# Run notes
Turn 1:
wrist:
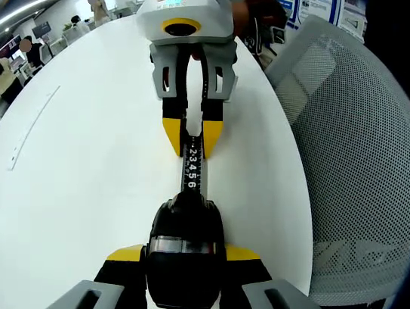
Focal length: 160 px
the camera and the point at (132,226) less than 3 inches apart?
No.
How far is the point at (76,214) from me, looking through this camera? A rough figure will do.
6 inches.
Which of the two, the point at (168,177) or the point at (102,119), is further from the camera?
The point at (102,119).
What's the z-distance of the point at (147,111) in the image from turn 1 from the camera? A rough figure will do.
9 inches.
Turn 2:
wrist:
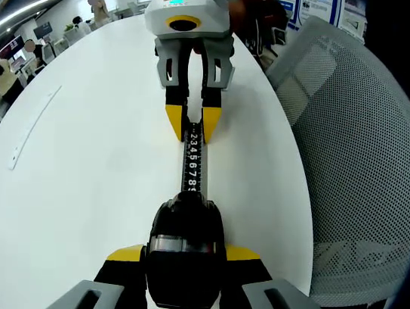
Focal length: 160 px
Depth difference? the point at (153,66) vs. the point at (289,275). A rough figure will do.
8 inches.
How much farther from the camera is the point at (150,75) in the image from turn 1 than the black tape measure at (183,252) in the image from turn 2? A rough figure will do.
9 inches.
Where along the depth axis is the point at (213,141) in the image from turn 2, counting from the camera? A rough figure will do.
8 inches.
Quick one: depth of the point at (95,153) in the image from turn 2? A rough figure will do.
8 inches.
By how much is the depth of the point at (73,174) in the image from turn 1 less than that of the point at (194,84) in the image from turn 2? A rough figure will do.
4 inches.
